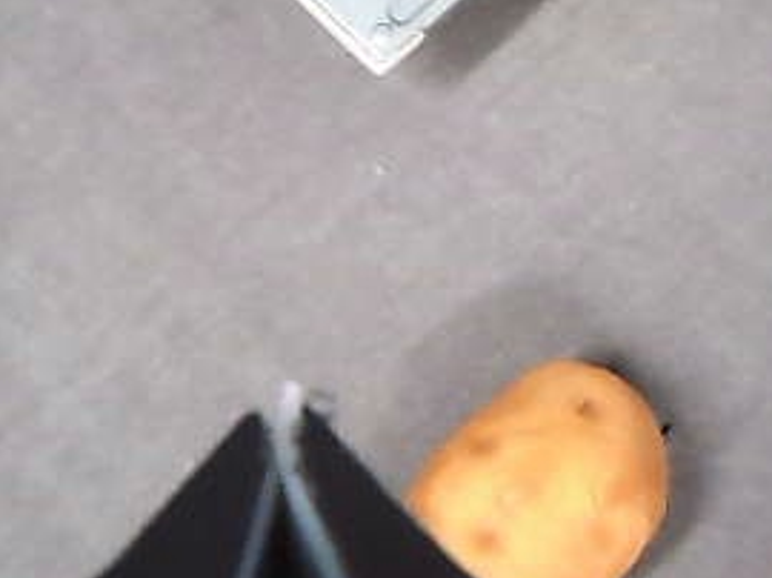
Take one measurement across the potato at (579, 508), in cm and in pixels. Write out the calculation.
Physical size: about 6.1 cm
Edges: (480, 409), (636, 565)
Size in the image = sqrt((636 - 480)^2 + (565 - 409)^2) = 221 px
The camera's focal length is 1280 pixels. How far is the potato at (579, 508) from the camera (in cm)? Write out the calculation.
Depth = focal length * physical size / size in the image = 1280 * 6.1 / 221 = 35.3 cm
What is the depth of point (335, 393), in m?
0.43
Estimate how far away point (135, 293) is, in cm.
44.6
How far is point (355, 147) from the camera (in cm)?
45.3
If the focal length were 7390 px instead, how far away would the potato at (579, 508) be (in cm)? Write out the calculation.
Depth = focal length * physical size / size in the image = 7390 * 6.1 / 221 = 204.0 cm
